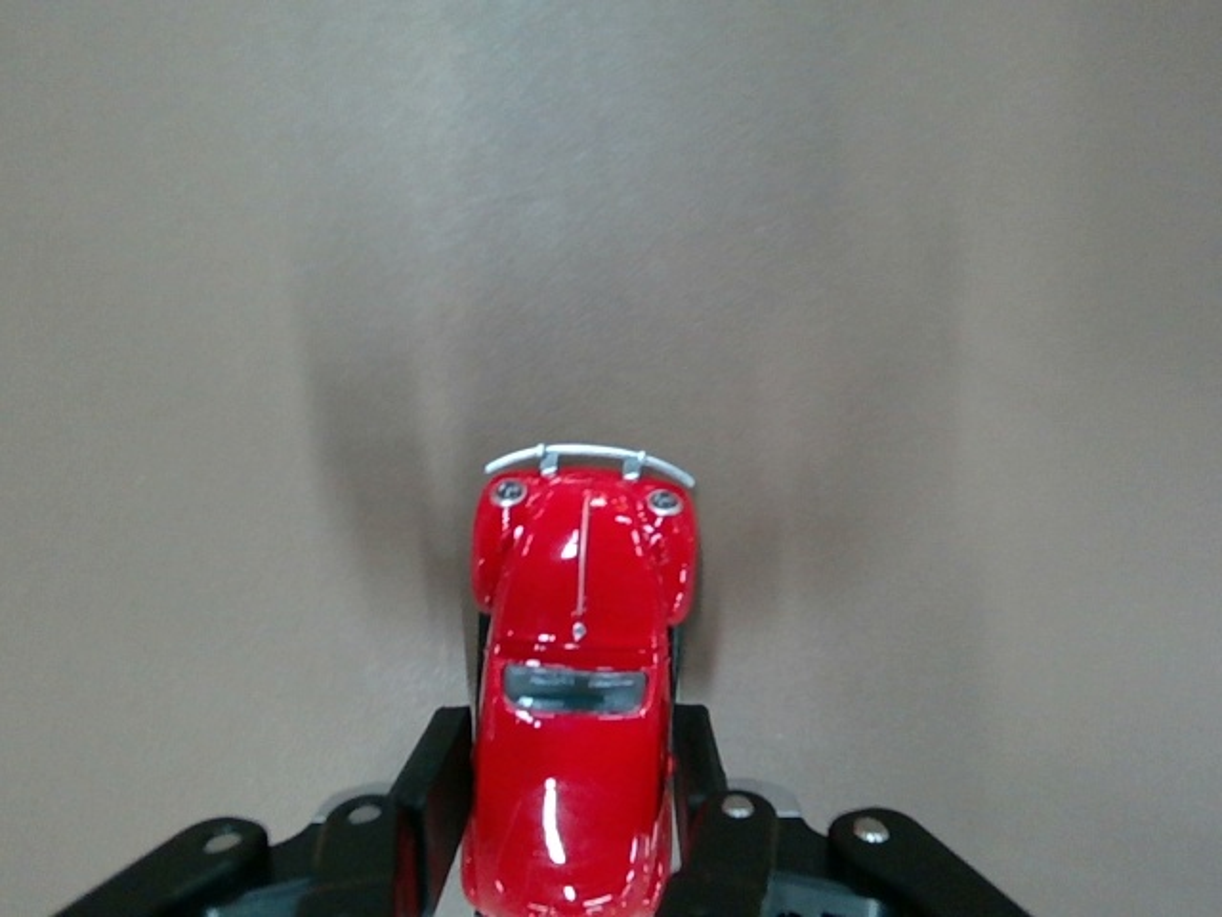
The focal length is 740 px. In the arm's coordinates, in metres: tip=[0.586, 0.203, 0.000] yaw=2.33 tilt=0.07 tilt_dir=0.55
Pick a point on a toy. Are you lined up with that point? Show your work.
Toy: at (573, 707)
Where the gripper would land: (570, 746)
Offset right in the image ≈ 0.003 m
Offset up in the image ≈ 0.022 m
Image right, in the arm's axes = (cos(yaw), sin(yaw)) = (cos(2.33), sin(2.33)) = (-0.688, 0.725)
Image up, in the arm's axes = (-sin(yaw), cos(yaw)) = (-0.725, -0.688)
Move = offset right · image right + offset up · image up = 0.003 · (-0.688, 0.725) + 0.022 · (-0.725, -0.688) = (-0.018, -0.013) m
Target = tip + move = (0.586, 0.203) + (-0.018, -0.013) = (0.568, 0.190) m
Length of the move = √((-0.018)² + (-0.013)²) = 0.022 m
Lined up (within 0.02 m)? 0.022 ≥ 0.02, so no
